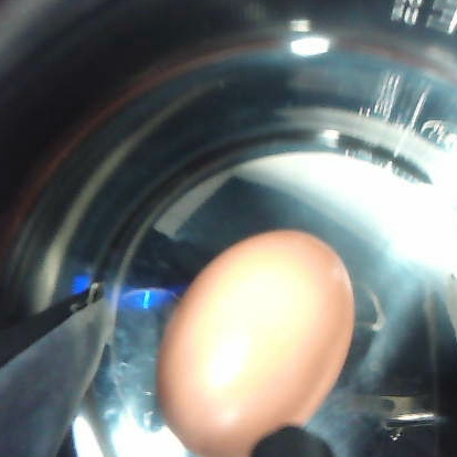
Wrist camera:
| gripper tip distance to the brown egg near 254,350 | 3.1 cm |
